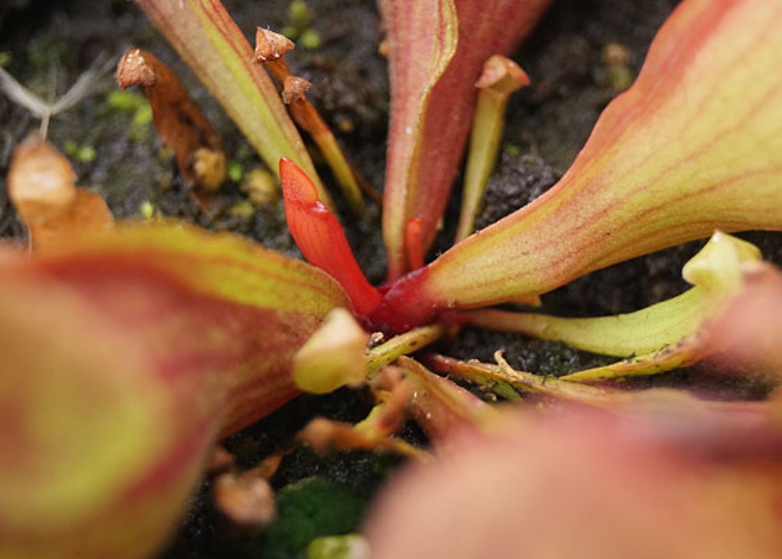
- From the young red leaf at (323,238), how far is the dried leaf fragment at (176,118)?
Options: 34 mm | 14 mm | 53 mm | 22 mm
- 34 mm
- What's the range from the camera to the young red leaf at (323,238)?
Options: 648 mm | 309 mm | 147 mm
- 147 mm
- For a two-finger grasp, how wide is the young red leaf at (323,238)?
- 6 mm
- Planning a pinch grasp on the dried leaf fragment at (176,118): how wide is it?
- 7 mm
